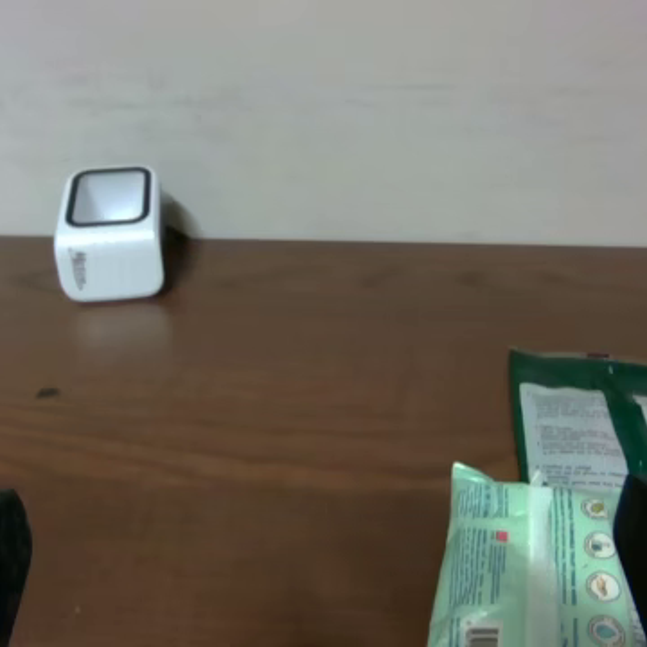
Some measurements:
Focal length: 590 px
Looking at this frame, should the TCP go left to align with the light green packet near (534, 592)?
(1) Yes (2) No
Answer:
(2) No
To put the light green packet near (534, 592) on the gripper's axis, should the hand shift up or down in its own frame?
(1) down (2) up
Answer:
(1) down
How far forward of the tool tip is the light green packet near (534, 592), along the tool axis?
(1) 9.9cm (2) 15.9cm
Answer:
(1) 9.9cm
